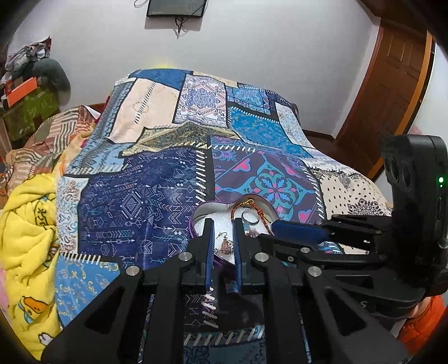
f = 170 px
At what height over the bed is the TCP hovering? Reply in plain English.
The drop is 59mm.

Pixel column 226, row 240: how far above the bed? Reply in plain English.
Its height is 19mm.

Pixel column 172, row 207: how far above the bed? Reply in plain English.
Its height is 0mm.

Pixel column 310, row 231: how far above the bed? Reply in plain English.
It's 63mm up.

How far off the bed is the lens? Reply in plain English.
It's 176mm up.

